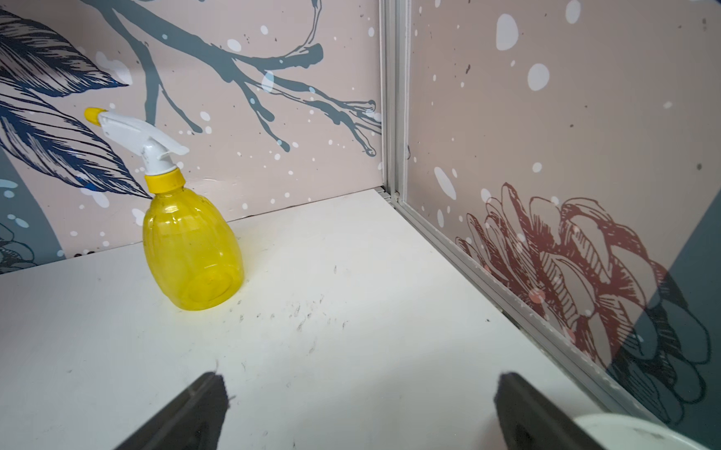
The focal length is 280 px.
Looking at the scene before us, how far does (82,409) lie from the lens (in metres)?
0.228

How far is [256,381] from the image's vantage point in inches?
9.43

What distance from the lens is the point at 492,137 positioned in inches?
13.69

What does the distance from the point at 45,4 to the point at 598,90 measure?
2.036 feet

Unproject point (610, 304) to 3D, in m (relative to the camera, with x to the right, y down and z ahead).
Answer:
(0.238, 0.070, 0.261)

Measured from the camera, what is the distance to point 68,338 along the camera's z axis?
289mm

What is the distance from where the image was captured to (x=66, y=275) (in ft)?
1.230

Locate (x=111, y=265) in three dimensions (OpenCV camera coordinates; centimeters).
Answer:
(-35.1, 5.3, 39.1)

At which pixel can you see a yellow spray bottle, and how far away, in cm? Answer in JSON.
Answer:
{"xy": [194, 258], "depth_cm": 28.1}

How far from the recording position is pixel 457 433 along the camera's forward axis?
19.9cm

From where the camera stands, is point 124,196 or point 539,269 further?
point 124,196

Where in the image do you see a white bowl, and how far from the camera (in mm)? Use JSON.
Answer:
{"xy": [649, 449], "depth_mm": 143}

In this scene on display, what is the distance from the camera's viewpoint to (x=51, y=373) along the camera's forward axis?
256mm

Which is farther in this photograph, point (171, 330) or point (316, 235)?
point (316, 235)

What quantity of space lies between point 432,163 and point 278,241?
0.930 ft

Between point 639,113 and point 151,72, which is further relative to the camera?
point 151,72

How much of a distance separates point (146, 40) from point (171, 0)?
0.062m

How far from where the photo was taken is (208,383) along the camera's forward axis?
8.8cm

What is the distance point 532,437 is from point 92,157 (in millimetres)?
595
